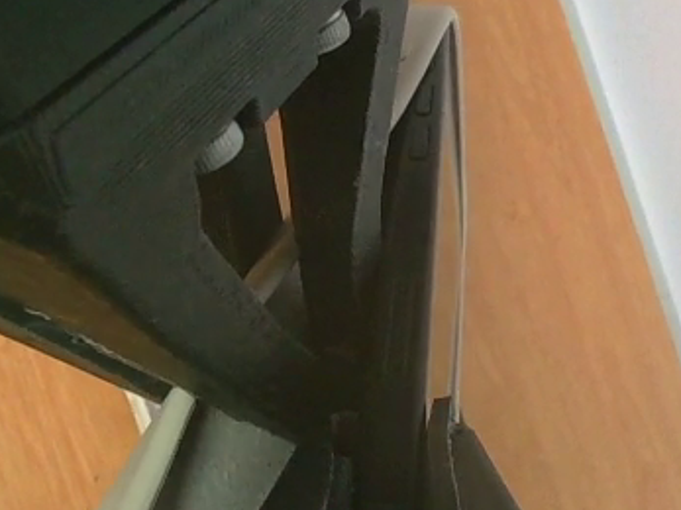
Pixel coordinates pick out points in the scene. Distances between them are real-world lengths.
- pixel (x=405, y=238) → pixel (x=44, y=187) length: 7.3 centimeters
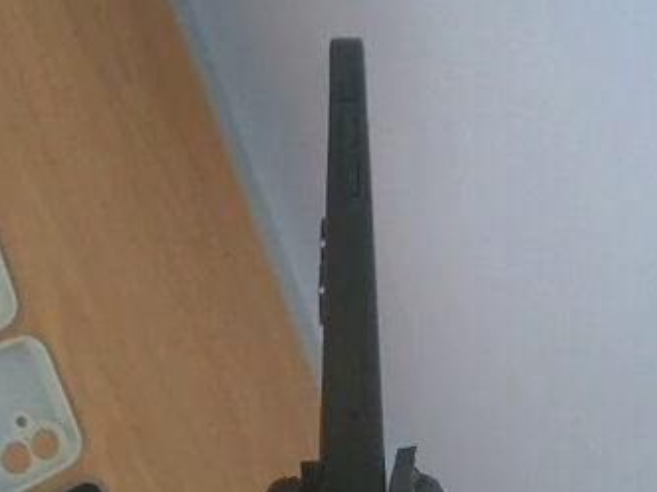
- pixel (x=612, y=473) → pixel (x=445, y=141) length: 24.4 centimeters
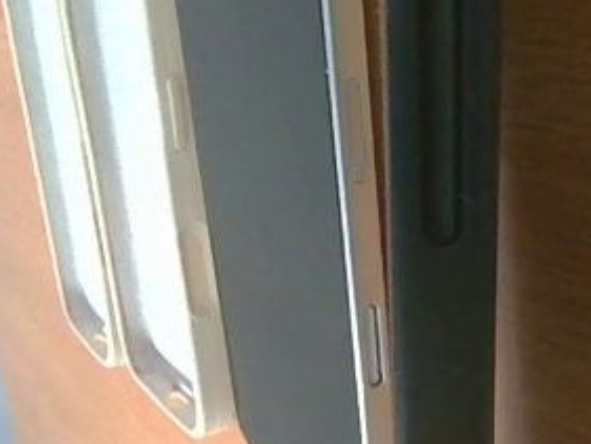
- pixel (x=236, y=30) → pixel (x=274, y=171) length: 2.9 centimeters
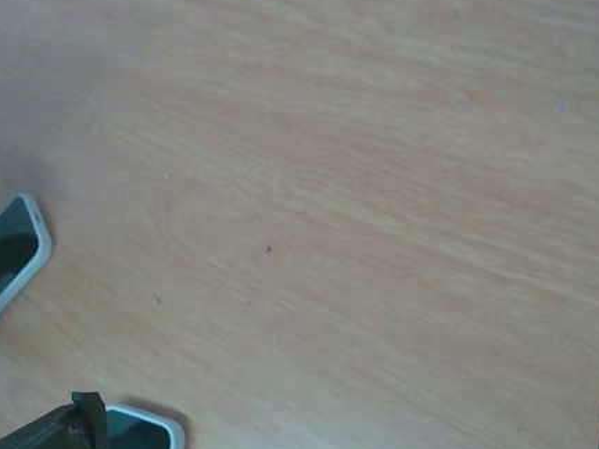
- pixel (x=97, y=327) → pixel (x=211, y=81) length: 20.8 centimeters
